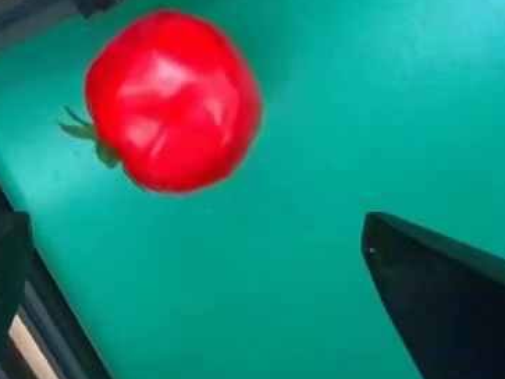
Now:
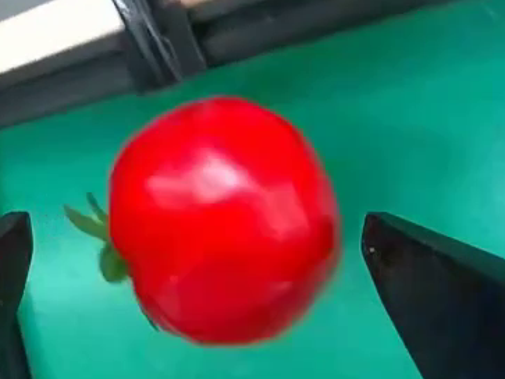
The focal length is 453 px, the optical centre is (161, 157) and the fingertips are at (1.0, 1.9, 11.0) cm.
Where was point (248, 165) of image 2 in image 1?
[189, 63]
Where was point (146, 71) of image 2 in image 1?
out of view
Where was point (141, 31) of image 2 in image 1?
out of view
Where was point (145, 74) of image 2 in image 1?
[88, 1]
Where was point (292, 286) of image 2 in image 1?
[234, 140]
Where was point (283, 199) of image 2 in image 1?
[218, 83]
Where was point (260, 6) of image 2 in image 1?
out of view
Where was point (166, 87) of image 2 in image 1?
[108, 9]
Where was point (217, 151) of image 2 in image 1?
[165, 57]
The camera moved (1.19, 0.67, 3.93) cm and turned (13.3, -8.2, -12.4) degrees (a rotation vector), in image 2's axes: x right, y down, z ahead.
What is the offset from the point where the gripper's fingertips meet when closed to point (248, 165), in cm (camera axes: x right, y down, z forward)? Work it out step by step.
Same point in image 1: (189, 63)
Lens distortion: small
Without the rotation = (189, 63) rotated by (-13.3, 8.2, 12.4) degrees = (262, 183)
Shift in y = 183 - 165 = 18 px
Pixels from centre = 183 - 157 = 26 px
Depth = (focal length * move down - pixels from centre * move ahead) / shift = (453 * 0.67 - 26 * 3.93) / 18 = (303.51 - 102.18) / 18 = 201.33 / 18 = 11.2 cm
Right of the camera = (x - centre x) * depth / focal length = (248 - 161) * 11.2 / 453 = 2.2 cm
Down from the camera = (y - centre y) * depth / focal length = (165 - 157) * 11.2 / 453 = 0.2 cm
Offset = (right, down, depth) - fingertips = (2.2, 0.2, 11.2) - (1.0, 1.9, 11.0) = (1.2, -1.7, 0.2) cm
Is that point where the fingertips would close? maybe
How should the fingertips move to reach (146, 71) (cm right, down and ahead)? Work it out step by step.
Same point in image 1: out of view, so can't triangulate
Estimated depth ≈ 14.9 cm
Right of the camera = (x - centre x) * depth / focal length = (146 - 161) * 14.9 / 453 = -0.5 cm
Down from the camera = (y - centre y) * depth / focal length = (71 - 157) * 14.9 / 453 = -2.8 cm
Offset = (right, down, depth) - fingertips = (-0.5, -2.8, 14.9) - (1.0, 1.9, 11.0) = (-1.5, -4.7, 3.9) cm
Is that point where the fingertips would close? no
